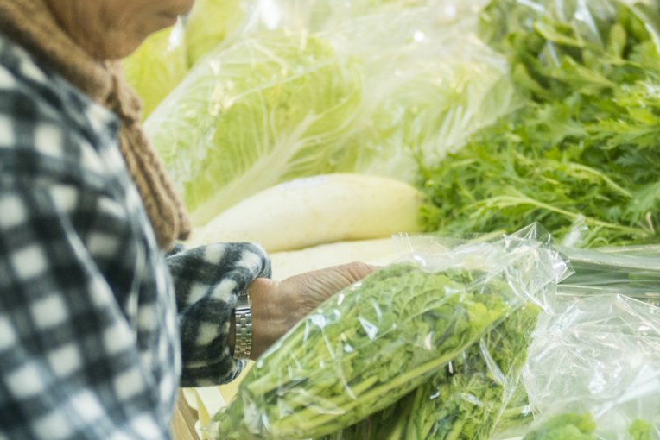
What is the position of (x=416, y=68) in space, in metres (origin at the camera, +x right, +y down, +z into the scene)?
(0.18, -0.31, 2.48)

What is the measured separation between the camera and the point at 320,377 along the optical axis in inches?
45.8

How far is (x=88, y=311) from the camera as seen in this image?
76 centimetres

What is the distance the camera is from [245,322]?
1337 millimetres

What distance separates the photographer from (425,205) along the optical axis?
2.12 meters

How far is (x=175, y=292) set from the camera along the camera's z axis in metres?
1.31

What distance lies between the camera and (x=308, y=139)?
2396mm

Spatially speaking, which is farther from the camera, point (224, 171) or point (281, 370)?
point (224, 171)

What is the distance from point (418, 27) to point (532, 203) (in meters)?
0.94

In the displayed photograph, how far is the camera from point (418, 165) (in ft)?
7.47

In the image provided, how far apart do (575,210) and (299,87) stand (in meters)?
0.71

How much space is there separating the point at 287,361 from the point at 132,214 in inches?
14.9

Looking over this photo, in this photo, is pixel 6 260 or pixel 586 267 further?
pixel 586 267

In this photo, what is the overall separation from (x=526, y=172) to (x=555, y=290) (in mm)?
625

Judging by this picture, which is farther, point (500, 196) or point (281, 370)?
point (500, 196)

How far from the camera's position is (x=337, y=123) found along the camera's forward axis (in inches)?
94.8

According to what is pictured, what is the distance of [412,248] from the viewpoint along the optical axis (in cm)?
153

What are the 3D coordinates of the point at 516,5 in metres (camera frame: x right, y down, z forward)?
(0.39, -0.45, 2.56)

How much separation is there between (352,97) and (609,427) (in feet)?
4.56

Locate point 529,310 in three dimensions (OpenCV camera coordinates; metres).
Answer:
(0.21, 0.09, 1.26)

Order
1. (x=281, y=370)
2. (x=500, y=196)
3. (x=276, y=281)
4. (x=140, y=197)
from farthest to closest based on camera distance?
(x=500, y=196) > (x=276, y=281) > (x=281, y=370) > (x=140, y=197)

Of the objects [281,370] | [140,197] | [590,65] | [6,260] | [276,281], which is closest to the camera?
[6,260]

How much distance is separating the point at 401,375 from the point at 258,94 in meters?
1.24
